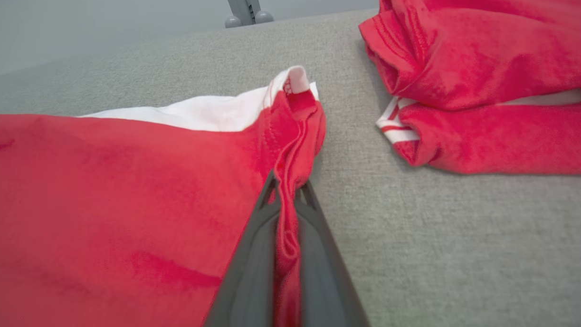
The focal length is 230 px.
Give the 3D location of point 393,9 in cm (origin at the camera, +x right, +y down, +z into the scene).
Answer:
(7.8, -11.7, 17.2)

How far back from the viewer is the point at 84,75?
22.8 centimetres

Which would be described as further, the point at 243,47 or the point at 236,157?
the point at 243,47

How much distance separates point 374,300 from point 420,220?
0.139 feet

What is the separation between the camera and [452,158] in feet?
0.366

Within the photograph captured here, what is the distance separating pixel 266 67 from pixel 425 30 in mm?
113

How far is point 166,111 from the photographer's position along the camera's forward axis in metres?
0.157

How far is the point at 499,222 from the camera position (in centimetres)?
10.5

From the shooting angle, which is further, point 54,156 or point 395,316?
point 54,156

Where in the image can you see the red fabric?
[291,136]

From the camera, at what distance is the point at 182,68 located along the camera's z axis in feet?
0.672

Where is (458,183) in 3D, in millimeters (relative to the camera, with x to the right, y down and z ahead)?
(85, 10, 116)

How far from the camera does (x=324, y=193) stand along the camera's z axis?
4.79 inches

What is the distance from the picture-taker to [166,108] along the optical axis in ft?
0.519

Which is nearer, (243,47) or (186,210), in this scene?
(186,210)

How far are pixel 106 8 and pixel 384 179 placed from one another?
0.691 meters

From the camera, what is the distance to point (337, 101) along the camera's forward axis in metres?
0.155

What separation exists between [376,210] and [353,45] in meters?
0.143
